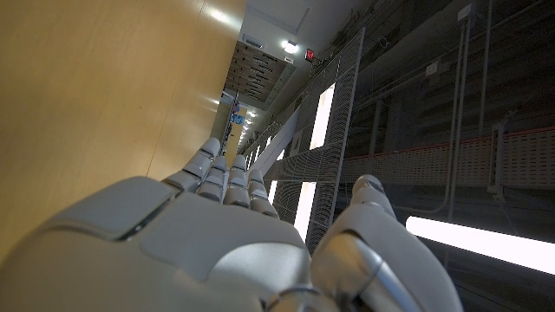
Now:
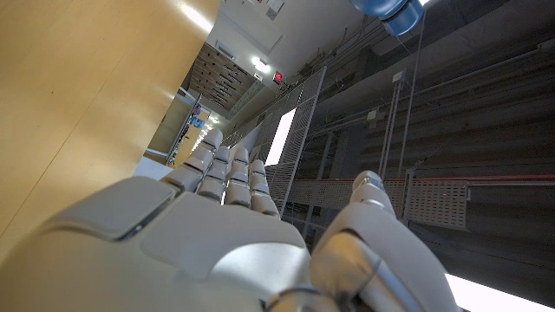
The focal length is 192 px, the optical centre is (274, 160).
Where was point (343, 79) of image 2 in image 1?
[387, 36]
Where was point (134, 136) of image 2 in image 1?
[197, 141]
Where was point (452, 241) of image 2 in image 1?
out of view
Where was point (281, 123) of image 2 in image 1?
[320, 102]
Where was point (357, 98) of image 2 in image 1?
[409, 53]
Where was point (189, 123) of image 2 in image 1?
[232, 121]
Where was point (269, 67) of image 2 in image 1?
[298, 46]
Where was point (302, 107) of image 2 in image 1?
[342, 80]
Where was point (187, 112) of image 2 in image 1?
[228, 111]
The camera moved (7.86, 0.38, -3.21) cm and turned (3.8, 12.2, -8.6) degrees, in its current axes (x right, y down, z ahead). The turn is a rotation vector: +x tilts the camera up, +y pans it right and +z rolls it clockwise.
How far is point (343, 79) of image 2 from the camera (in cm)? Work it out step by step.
In image 1: (387, 36)
Lens distortion: small, but non-square pixels can throw off triangulation
Depth by eye ≈ 483.5 cm
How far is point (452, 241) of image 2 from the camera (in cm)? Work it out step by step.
In image 1: out of view, so can't triangulate
Depth by eye ≈ 205.4 cm
